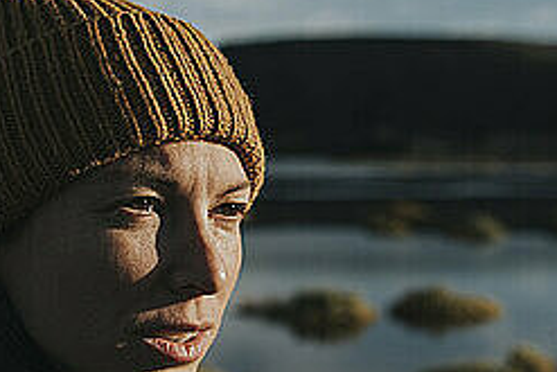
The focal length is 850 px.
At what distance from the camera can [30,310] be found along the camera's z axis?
137cm

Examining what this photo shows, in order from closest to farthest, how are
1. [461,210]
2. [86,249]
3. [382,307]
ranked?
[86,249] → [382,307] → [461,210]

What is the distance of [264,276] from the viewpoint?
108 ft

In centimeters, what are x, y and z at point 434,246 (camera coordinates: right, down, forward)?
(788, 313, 4320)

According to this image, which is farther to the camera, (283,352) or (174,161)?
(283,352)

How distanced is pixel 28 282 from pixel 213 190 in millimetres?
342

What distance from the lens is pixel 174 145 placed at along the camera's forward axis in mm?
1408

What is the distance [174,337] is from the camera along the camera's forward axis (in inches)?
54.4

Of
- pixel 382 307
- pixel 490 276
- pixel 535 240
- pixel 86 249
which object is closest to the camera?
pixel 86 249

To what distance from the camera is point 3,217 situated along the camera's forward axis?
1407 mm

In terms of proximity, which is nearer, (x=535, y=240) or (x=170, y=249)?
(x=170, y=249)

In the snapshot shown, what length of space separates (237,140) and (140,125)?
0.20 meters

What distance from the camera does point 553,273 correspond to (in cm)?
3395

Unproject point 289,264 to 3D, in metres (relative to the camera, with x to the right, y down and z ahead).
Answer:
(0.48, 3.48, 37.06)

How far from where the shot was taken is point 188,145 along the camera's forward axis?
1423 millimetres

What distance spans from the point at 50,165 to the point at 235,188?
31 cm

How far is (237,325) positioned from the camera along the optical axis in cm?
2414

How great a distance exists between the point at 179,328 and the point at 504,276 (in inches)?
1329

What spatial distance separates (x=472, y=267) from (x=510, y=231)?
43.0 feet

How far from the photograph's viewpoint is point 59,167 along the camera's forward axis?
136cm

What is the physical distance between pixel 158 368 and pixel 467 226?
154ft

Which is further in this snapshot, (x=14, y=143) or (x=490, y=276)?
(x=490, y=276)

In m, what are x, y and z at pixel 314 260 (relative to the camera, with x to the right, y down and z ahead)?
(1.62, 3.39, 38.27)
